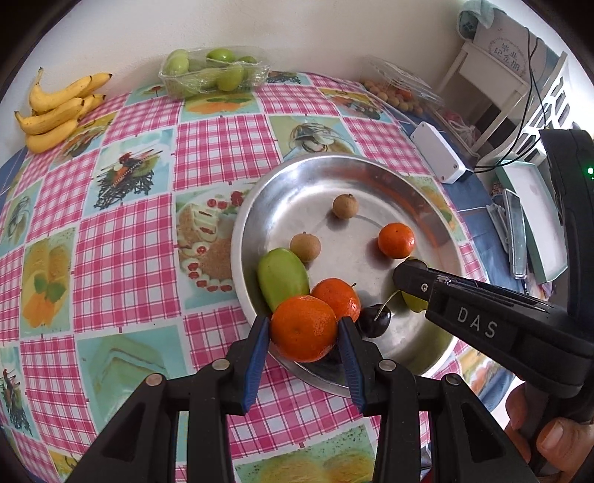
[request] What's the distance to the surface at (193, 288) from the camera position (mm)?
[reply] about 171 mm
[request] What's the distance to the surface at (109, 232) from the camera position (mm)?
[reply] about 166 mm
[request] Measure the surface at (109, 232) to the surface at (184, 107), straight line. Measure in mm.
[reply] about 216 mm
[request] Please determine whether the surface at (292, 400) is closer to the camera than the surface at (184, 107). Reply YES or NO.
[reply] YES
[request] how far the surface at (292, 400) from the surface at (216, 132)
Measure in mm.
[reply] about 303 mm
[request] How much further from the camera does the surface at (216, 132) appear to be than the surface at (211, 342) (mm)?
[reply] about 83 mm
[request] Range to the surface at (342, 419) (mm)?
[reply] about 153 mm
